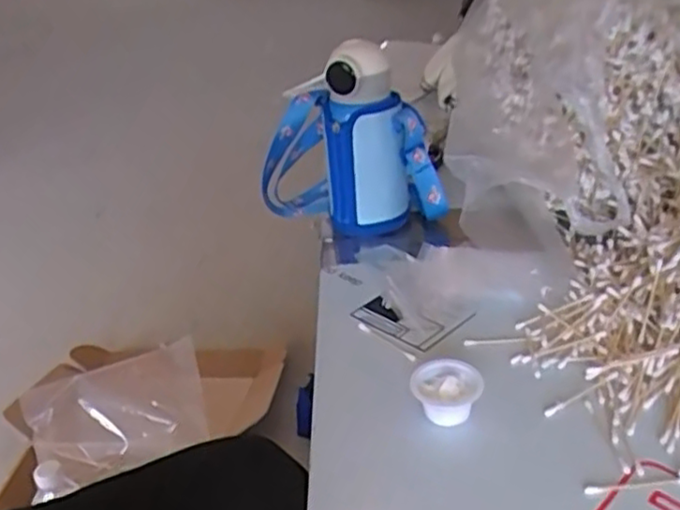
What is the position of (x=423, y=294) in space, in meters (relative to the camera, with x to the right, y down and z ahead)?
(0.080, 0.038, 0.665)

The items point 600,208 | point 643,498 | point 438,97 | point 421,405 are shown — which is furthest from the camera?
point 438,97

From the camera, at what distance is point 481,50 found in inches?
32.33

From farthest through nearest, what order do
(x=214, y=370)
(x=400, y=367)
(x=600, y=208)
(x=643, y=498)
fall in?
(x=214, y=370) → (x=600, y=208) → (x=400, y=367) → (x=643, y=498)

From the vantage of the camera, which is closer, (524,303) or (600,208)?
(524,303)

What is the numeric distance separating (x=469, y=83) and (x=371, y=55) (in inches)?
7.20

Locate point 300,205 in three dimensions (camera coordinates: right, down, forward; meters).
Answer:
(-0.053, -0.065, 0.915)

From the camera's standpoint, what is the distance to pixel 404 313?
2.144ft

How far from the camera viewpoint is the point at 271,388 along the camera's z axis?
1.240 m

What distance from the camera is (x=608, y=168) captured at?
691 millimetres

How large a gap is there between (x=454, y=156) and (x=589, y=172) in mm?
139

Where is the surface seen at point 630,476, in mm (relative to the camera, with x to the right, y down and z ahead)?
(198, 151, 473)

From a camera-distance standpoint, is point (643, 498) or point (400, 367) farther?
point (400, 367)

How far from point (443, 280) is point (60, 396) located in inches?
27.57

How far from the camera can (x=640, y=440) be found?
1.624 ft

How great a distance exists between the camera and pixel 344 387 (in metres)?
0.579

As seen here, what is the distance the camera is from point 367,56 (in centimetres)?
70.9

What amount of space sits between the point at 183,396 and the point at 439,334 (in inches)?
23.83

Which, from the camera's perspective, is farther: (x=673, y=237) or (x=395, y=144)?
(x=395, y=144)

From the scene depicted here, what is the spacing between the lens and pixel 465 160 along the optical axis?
709mm

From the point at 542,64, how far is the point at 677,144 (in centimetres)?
15.7

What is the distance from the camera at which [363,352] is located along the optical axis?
24.34 inches

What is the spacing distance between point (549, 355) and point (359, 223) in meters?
0.300
